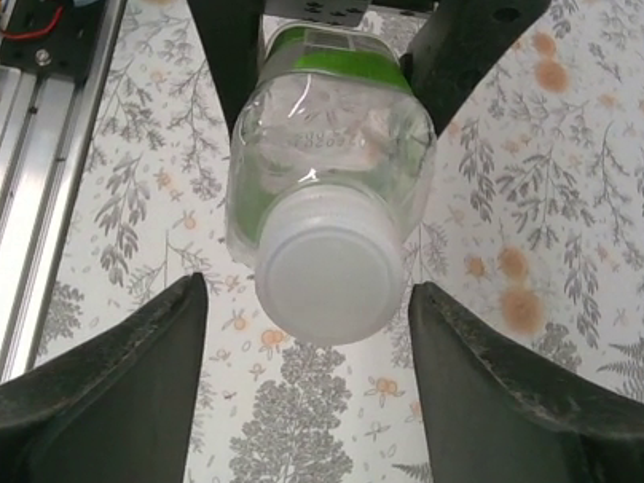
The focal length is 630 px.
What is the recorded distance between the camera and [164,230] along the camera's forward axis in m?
0.49

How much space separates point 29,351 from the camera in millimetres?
437

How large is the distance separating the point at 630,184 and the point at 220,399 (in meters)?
0.45

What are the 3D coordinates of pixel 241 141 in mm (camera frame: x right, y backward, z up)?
(-22, -166, 27)

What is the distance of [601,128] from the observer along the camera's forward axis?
0.64 m

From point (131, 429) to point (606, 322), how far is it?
1.816 feet

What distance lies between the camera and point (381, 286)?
0.14 meters

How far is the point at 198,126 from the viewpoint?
0.53 metres

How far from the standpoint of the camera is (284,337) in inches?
19.17

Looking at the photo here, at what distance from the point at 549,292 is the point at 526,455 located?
1.711 feet

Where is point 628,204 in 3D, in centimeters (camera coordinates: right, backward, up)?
(30.3, -62.0, 3.6)

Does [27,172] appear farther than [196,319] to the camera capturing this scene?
Yes

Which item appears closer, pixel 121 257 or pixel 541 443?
pixel 541 443

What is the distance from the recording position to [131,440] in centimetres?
9.3

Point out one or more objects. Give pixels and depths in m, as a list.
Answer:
- white cap (330,267): 0.133 m
- aluminium base rail (42,153): 0.485 m

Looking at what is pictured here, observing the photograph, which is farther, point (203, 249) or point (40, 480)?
point (203, 249)

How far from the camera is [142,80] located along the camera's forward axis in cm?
52.8

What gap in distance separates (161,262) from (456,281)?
247 millimetres
